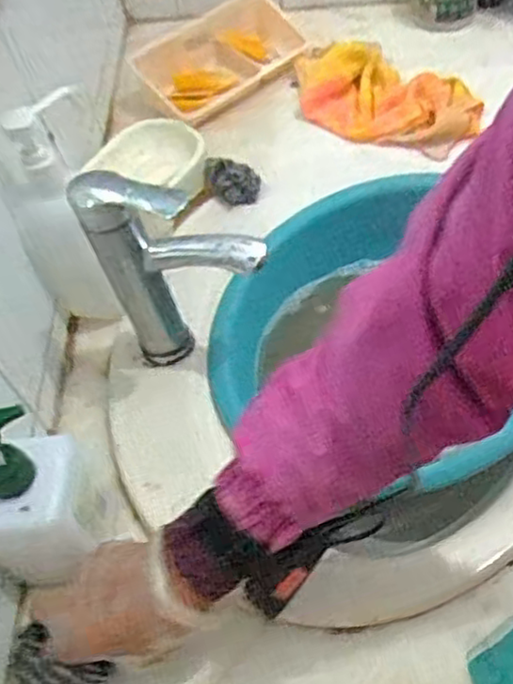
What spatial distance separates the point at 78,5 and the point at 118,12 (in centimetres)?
6.5

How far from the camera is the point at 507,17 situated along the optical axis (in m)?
0.980

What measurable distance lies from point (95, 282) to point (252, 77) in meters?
0.399

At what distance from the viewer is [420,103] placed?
87.0cm

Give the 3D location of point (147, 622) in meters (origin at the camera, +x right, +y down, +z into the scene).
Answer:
(-0.074, 0.192, 0.449)

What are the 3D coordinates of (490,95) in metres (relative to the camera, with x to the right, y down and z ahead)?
(0.295, -0.299, 0.868)

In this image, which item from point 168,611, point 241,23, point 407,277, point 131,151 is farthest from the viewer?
point 241,23

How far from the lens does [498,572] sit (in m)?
0.500

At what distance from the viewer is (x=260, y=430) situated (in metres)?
0.403

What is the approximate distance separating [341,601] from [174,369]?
284 millimetres

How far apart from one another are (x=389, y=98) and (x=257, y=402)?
0.605 meters

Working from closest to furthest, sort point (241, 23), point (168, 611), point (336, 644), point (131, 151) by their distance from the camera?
1. point (168, 611)
2. point (336, 644)
3. point (131, 151)
4. point (241, 23)

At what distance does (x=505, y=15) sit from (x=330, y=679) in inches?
35.92

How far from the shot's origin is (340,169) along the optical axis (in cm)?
86.2

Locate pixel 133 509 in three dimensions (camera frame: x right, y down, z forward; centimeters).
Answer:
(-10.5, 14.7, 58.7)

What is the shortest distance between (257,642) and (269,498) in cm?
17.0

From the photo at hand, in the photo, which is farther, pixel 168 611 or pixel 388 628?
pixel 388 628

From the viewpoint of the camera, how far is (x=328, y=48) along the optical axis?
0.989 meters

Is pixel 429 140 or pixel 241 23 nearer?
pixel 429 140

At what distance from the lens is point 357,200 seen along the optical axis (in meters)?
0.738

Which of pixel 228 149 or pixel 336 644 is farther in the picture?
pixel 228 149

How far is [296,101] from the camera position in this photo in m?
0.951

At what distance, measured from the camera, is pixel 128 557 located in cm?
47.2
